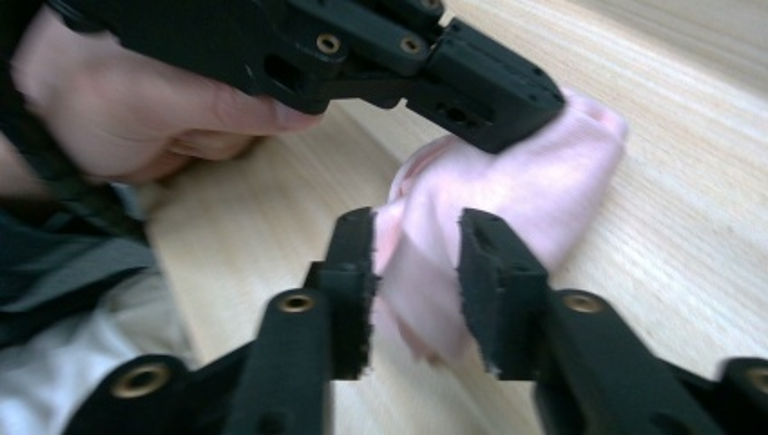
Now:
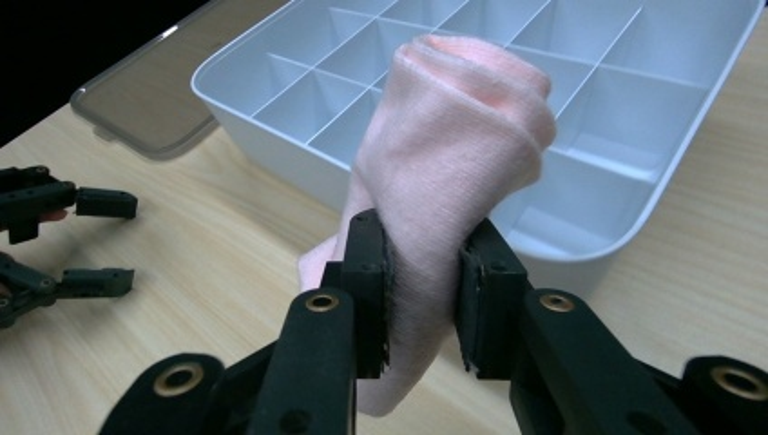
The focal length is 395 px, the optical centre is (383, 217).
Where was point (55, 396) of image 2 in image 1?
[278, 221]
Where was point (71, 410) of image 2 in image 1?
[305, 248]
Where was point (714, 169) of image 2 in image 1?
out of view
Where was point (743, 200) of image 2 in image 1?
out of view
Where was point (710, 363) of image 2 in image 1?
on the gripper
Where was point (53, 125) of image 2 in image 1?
out of view
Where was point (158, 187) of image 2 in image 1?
out of view
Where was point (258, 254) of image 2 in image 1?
[619, 66]
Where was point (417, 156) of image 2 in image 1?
moved
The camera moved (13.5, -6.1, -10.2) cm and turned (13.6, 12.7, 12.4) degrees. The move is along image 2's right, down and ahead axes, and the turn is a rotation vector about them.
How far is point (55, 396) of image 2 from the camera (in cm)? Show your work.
Same point in image 1: (278, 221)
Lens distortion: small
With the camera's turn undone = (278, 221) rotated by (-13.6, -12.7, -12.4) degrees = (185, 358)
Shift in x = 185 - 55 = 130 px
Pixels from centre = 185 - 383 = -198 px
Depth = (focal length * move right - pixels from centre * move ahead) / shift = (395 * 13.5 - (-198) * (-10.2)) / 130 = (5332.5 - 2019.6) / 130 = 3312.9 / 130 = 25.5 cm
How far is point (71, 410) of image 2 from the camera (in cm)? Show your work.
Same point in image 1: (305, 248)
Lens distortion: small
With the camera's turn undone = (305, 248) rotated by (-13.6, -12.7, -12.4) degrees = (222, 381)
Shift in x = 222 - 71 = 151 px
Pixels from centre = 222 - 383 = -161 px
Depth = (focal length * move right - pixels from centre * move ahead) / shift = (395 * 13.5 - (-161) * (-10.2)) / 151 = (5332.5 - 1642.2) / 151 = 3690.3 / 151 = 24.4 cm
